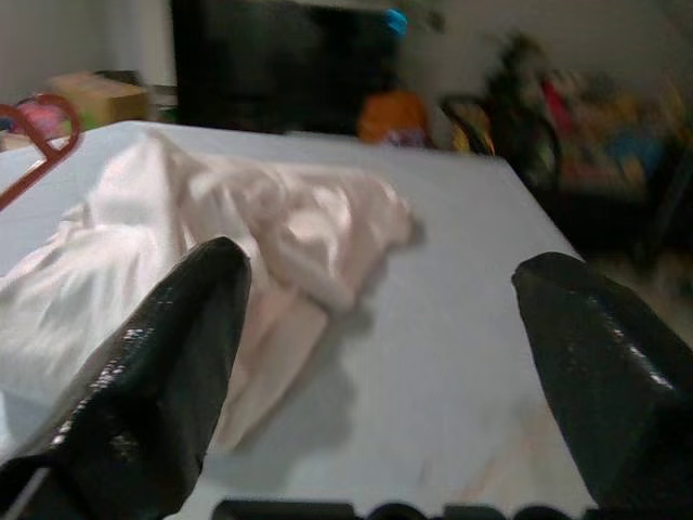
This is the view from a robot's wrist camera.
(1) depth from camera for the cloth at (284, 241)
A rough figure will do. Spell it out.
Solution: thirteen inches
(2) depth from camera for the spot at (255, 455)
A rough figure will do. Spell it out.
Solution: nine inches
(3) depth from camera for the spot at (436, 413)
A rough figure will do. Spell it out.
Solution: eleven inches
